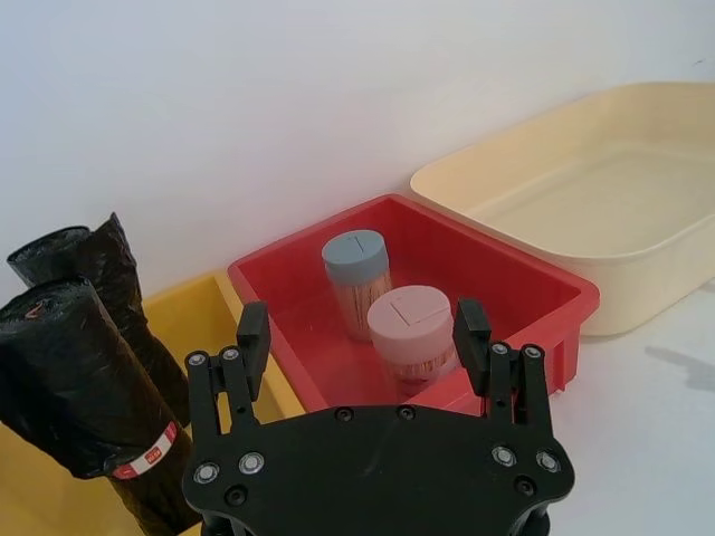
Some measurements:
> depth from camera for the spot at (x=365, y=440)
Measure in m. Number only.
0.112
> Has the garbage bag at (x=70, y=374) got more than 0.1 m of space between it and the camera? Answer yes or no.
yes
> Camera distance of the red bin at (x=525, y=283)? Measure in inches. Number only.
12.8
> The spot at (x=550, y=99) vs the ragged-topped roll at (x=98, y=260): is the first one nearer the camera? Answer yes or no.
no
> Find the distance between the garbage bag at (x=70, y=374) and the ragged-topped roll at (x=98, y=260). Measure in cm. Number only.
11.4
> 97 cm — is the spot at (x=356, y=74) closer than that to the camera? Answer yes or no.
yes
